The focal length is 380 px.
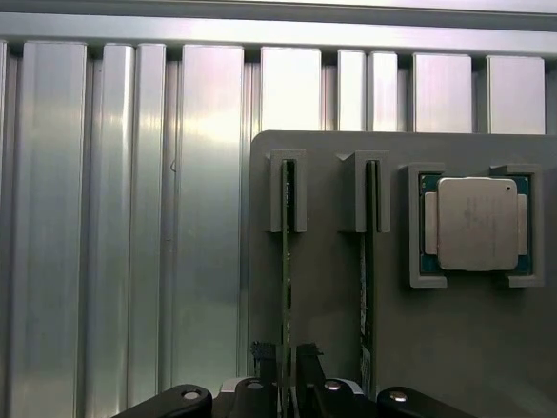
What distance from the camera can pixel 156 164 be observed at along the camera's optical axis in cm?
18.6

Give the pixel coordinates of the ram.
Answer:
(288, 258)

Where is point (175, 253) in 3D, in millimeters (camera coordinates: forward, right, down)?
(185, -51, 22)

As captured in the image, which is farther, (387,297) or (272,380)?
(387,297)

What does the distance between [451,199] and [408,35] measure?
0.091 m

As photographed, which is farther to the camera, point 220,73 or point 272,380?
point 220,73

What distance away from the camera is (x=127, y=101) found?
7.36 inches

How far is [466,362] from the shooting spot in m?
0.183

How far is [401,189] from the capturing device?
0.182m

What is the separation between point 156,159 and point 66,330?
0.312ft

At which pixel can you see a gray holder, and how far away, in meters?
(330,297), 0.180 meters

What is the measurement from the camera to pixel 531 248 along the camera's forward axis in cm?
17.8

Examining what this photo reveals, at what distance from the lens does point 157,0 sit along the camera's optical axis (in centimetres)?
19.0

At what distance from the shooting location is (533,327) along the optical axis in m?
0.187

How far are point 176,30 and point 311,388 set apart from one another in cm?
17.6

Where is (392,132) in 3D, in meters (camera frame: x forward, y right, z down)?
(0.188, 0.057, -0.038)

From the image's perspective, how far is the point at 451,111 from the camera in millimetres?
197

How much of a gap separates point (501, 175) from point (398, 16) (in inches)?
3.86

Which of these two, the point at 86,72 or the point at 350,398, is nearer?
the point at 350,398
